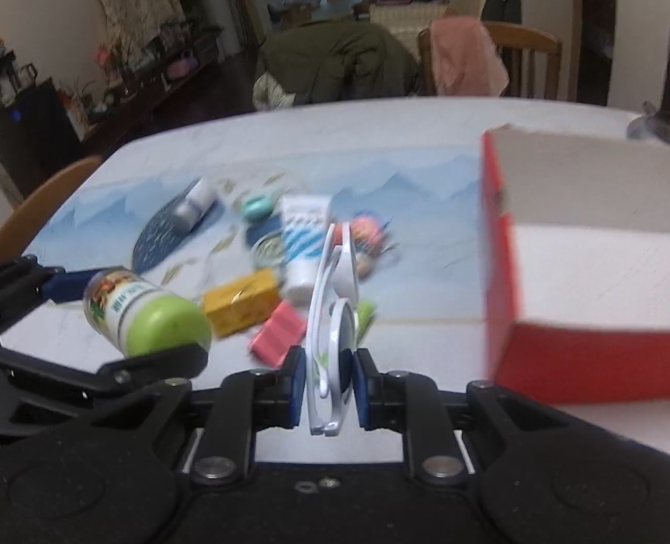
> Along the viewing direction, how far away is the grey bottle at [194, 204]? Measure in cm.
45.6 cm.
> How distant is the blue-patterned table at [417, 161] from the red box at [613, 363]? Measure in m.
0.366 m.
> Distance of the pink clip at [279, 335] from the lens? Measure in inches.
12.5 in.
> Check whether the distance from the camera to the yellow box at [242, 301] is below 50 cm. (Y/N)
Y.
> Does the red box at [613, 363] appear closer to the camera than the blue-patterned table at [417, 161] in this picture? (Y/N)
Y.
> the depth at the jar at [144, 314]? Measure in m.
0.153 m.
